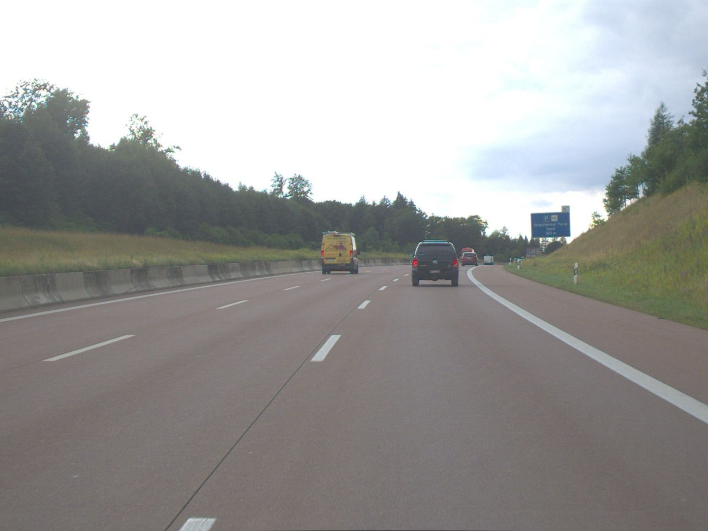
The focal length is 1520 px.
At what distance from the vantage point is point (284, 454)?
1113 centimetres

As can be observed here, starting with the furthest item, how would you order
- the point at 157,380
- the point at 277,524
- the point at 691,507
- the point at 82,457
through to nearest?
the point at 157,380, the point at 82,457, the point at 691,507, the point at 277,524

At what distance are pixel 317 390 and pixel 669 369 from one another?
5297 millimetres

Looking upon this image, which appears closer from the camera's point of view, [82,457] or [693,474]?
[693,474]

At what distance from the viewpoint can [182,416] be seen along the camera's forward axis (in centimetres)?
1345

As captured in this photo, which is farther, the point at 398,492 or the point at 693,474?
the point at 693,474

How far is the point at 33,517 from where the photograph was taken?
855cm

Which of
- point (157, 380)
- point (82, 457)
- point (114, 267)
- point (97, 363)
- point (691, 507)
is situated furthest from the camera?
point (114, 267)

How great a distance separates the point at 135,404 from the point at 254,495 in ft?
18.2

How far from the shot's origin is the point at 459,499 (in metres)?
9.10

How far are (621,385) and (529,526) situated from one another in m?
8.58

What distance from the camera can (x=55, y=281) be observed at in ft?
130

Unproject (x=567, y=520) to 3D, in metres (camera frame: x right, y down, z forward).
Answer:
(1.19, 1.42, 8.47)

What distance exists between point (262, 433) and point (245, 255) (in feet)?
221

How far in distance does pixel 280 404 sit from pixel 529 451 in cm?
387

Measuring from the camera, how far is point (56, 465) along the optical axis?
10.5 meters

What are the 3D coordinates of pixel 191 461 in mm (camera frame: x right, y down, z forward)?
(-1142, 1367, 10659)

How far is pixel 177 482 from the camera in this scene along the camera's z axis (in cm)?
973

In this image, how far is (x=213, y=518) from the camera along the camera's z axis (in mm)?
8517

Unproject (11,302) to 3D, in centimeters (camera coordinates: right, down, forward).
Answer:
(-784, 85, 3481)

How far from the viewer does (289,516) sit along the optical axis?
28.1 feet

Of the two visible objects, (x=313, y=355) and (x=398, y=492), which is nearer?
(x=398, y=492)

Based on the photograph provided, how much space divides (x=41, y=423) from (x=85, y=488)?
11.7 feet
